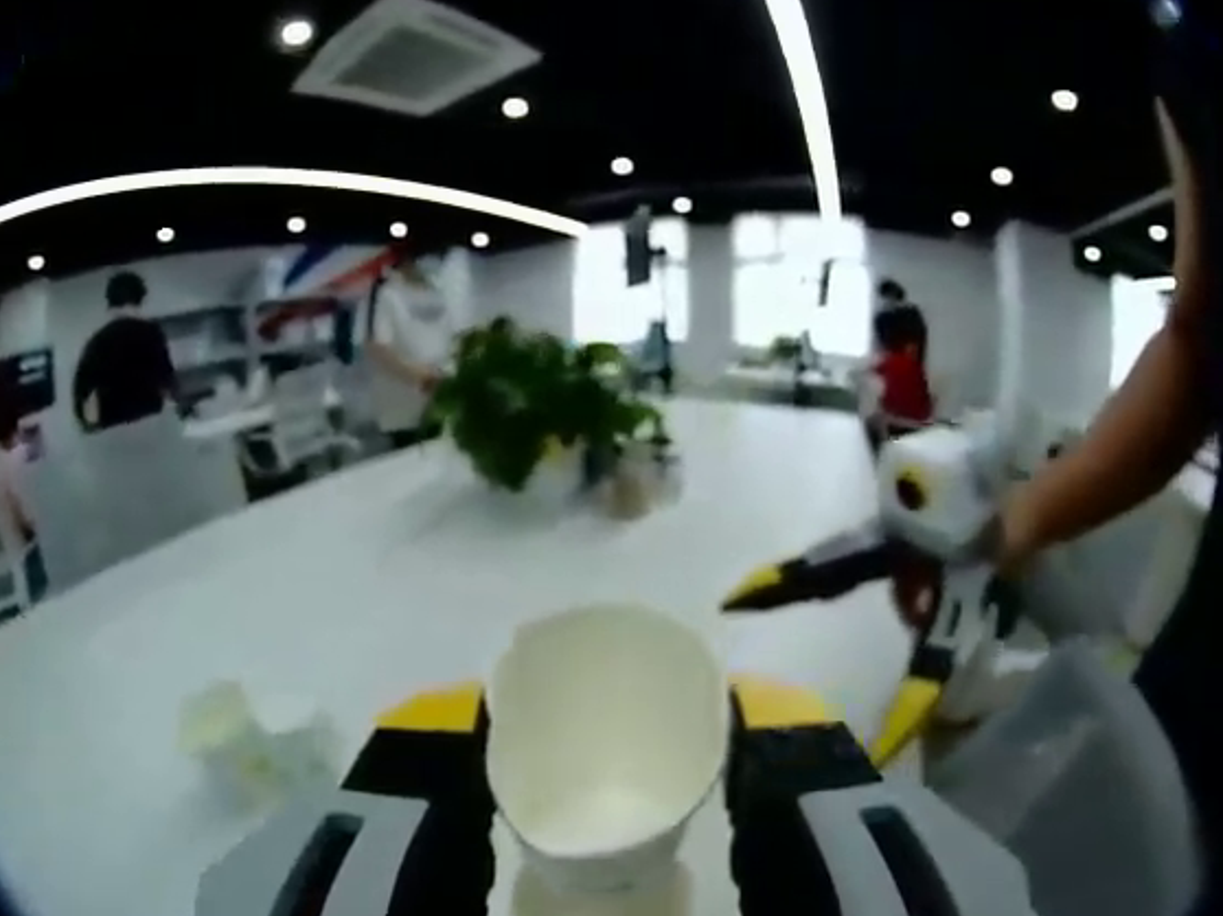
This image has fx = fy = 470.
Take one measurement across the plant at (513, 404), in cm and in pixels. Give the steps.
Actual size ~ 30.1 cm
Opposite edges: (449, 429), (625, 361)
Apparent size = sqrt((625 - 449)**2 + (429 - 361)**2) = 189 px
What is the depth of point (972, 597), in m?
0.21
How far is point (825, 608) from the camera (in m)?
0.48
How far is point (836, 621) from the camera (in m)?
0.45
